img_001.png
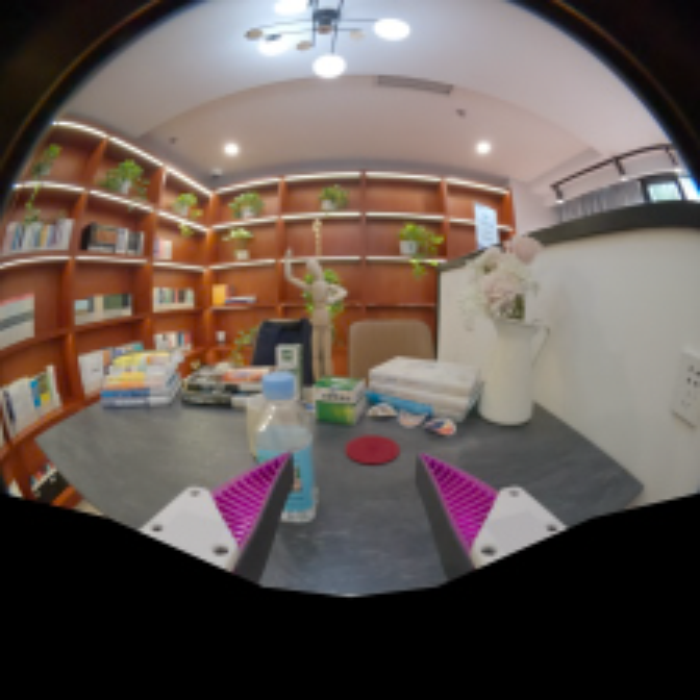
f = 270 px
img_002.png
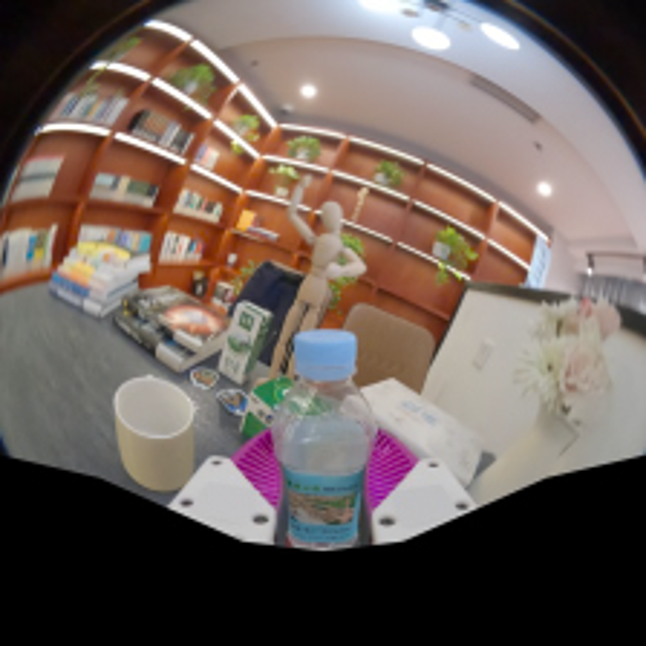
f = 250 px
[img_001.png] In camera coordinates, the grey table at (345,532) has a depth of 0.25 m.
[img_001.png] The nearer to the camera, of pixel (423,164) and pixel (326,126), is pixel (326,126).
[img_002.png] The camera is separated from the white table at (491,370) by 0.65 m.
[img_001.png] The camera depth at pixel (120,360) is 0.55 m.
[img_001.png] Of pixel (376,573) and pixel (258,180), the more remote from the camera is pixel (258,180).
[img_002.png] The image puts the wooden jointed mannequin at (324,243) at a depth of 0.35 m.
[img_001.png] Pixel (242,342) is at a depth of 2.60 m.
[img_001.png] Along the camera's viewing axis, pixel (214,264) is 2.53 m out.
